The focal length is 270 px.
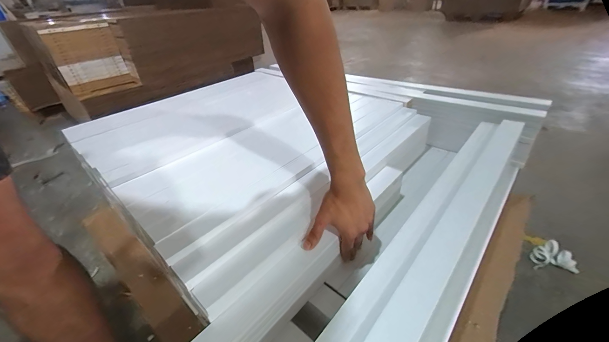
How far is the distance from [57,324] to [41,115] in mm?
2295

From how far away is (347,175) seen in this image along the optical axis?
43.4 cm

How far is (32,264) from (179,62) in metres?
1.334

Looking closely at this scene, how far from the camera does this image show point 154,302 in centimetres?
73.4

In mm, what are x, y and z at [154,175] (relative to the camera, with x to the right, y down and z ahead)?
(-322, 11, 573)

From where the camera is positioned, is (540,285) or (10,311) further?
(540,285)

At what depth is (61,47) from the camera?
123.3 cm

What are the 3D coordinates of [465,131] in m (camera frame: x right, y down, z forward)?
(0.479, -0.118, 0.792)

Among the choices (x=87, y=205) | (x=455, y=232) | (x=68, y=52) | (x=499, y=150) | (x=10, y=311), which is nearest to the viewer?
(x=10, y=311)

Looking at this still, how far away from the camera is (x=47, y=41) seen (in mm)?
1212

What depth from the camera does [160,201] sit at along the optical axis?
19.92 inches

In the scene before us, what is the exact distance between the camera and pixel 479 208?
0.942m

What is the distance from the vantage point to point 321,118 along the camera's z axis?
39.6 cm

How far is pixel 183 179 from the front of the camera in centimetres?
57.0

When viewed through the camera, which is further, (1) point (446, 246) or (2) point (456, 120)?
(1) point (446, 246)

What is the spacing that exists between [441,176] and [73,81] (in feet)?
5.662

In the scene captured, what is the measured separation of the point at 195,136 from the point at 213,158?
137 millimetres

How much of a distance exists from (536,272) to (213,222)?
3.238 feet

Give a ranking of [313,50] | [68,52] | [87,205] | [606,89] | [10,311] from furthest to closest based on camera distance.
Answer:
[606,89]
[87,205]
[68,52]
[10,311]
[313,50]

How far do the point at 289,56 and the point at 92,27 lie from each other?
58.70 inches

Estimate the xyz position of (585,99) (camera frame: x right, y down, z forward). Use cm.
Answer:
(174.8, -44.8, 165.9)

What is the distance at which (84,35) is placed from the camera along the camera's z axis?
4.195ft

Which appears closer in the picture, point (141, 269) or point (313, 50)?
point (313, 50)
